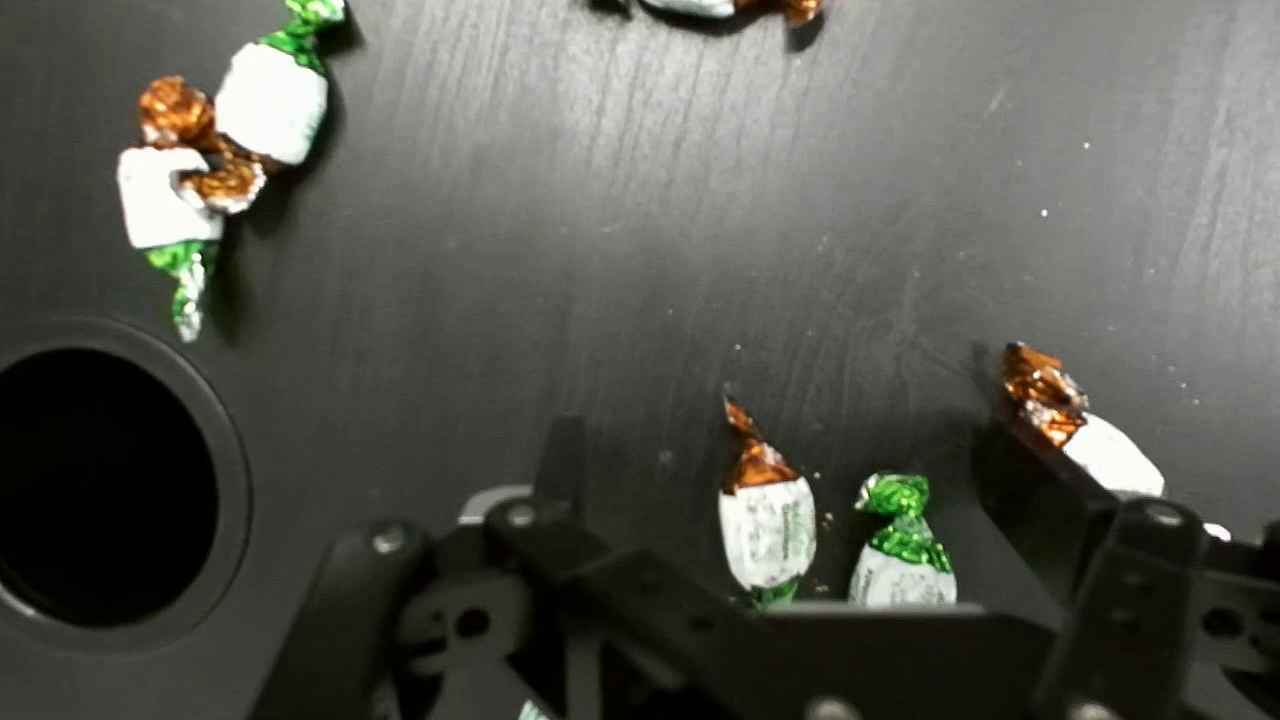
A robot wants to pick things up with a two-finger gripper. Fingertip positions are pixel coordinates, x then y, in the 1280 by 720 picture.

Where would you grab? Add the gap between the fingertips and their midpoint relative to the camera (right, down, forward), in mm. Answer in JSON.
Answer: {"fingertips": [[732, 374], [795, 649]], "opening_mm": 66, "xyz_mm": [27, 35, 169]}

